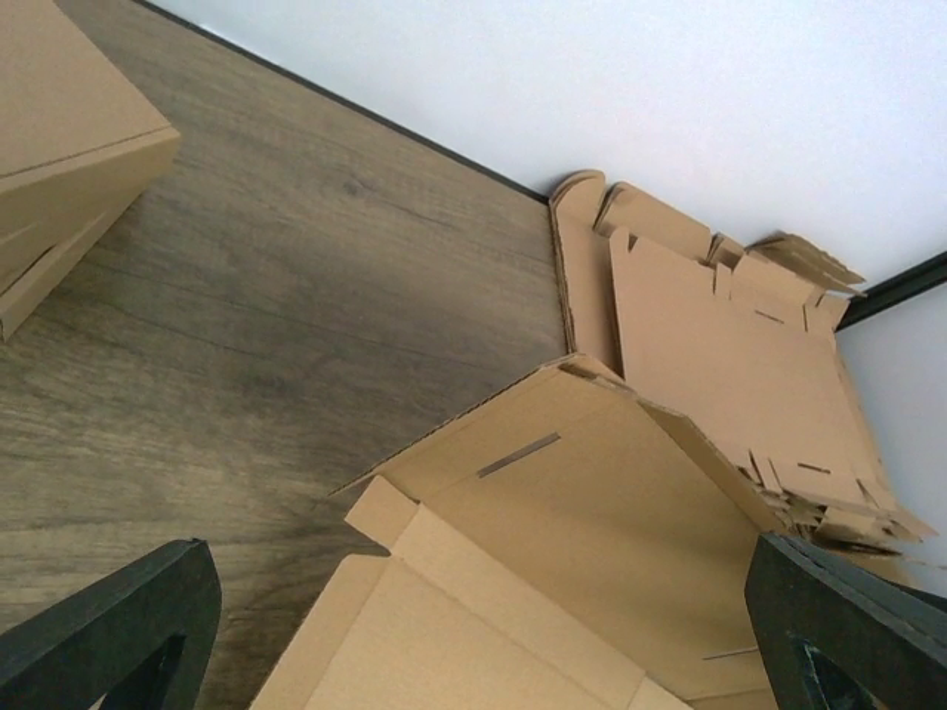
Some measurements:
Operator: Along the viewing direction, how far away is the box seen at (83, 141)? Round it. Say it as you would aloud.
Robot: Twenty-five centimetres.
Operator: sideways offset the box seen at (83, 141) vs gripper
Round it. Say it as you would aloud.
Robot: Left: seventeen centimetres.
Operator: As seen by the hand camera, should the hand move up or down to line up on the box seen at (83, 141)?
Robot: Up.
